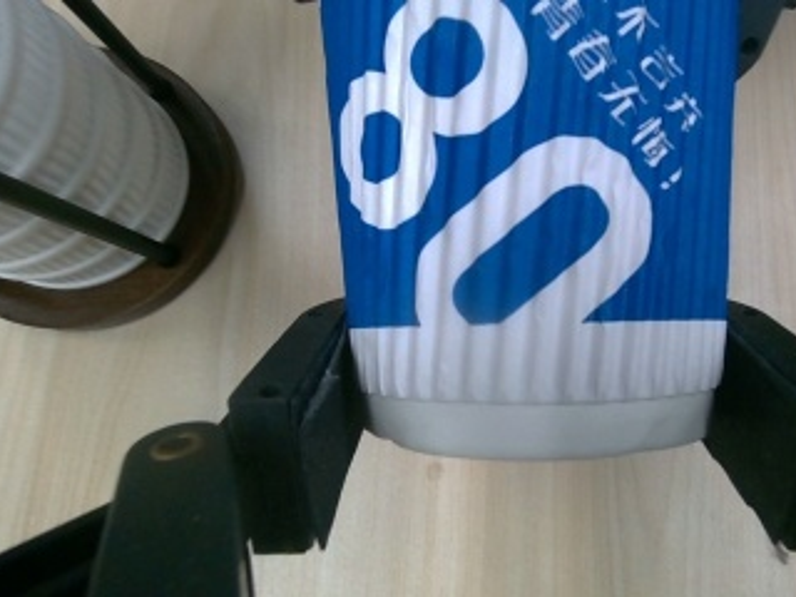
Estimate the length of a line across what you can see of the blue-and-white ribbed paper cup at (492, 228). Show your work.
Actual size ~ 5.1 cm
Edge pixels: (342, 228), (727, 228)
Size in the image = 727 - 342 = 385 px
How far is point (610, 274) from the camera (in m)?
0.07
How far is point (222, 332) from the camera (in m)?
0.20
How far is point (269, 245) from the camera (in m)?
0.20
